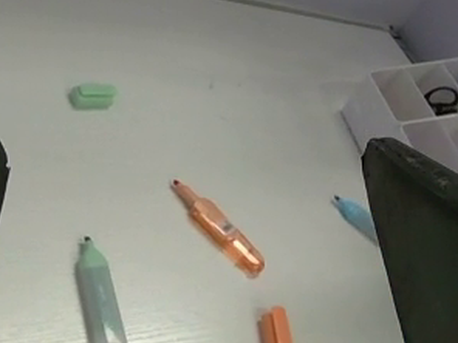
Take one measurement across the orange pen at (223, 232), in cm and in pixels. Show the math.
Physical span ≈ 11.6 cm
Edge pixels: (175, 180), (259, 271)
Span in pixels = √((259 - 175)² + (271 - 180)²) = 124 px
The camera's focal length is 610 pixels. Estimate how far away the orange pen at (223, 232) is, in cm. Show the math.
Distance = focal length × physical span / span in pixels = 610 × 11.6 / 124 = 57.1 cm
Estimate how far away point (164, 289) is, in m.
0.500
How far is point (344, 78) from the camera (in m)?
0.897
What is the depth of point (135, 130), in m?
0.620
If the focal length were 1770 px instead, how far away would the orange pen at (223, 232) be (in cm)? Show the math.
Distance = focal length × physical span / span in pixels = 1770 × 11.6 / 124 = 165.6 cm
